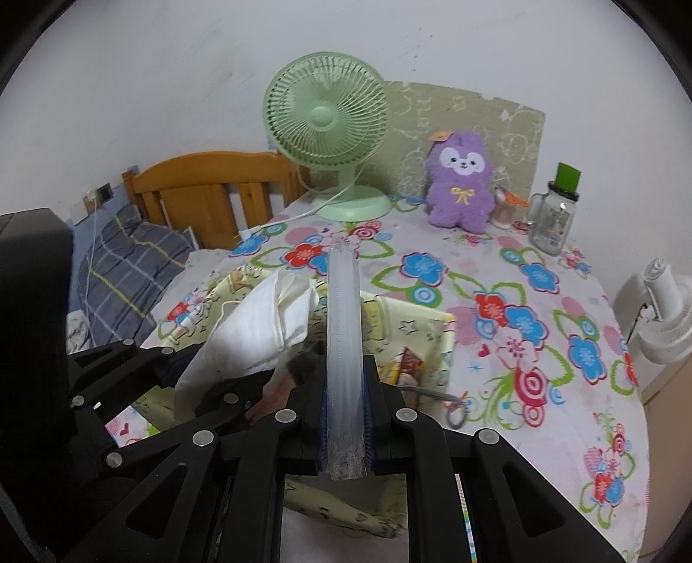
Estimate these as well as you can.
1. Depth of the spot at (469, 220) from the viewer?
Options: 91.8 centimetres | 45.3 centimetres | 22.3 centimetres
45.3 centimetres
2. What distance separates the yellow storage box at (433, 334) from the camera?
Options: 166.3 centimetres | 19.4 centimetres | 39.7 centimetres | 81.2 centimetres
19.4 centimetres
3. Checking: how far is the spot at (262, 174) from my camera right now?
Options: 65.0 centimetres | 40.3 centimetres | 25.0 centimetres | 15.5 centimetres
65.0 centimetres
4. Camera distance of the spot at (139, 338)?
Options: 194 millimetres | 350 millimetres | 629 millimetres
629 millimetres
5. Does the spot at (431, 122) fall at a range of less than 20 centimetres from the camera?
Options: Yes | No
No
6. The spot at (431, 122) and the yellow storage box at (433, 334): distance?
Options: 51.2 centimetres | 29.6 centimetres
51.2 centimetres
